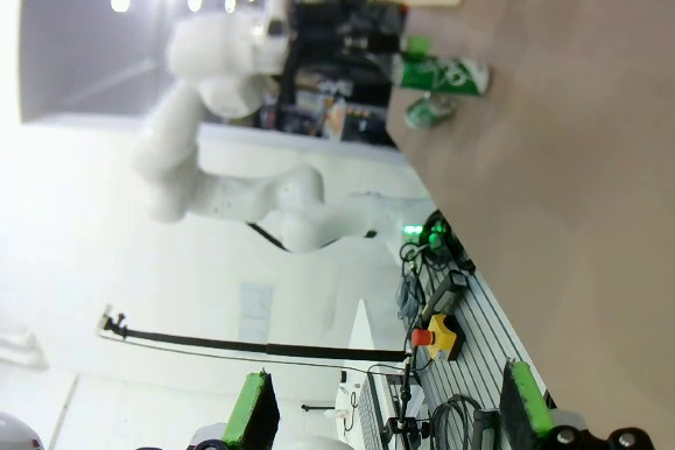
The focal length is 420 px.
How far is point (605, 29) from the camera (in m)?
0.325
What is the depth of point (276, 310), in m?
2.233
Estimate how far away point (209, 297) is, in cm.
211.6
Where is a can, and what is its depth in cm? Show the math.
Location: (431, 110)
Opposite edges: (422, 97), (436, 124)
Span in the image = √((436 - 422)² + (124 - 97)²) = 30 px
Physical span ≈ 5.4 cm
Distance = focal length · physical span / span in the image = 420 · 5.4 / 30 = 75.6 cm
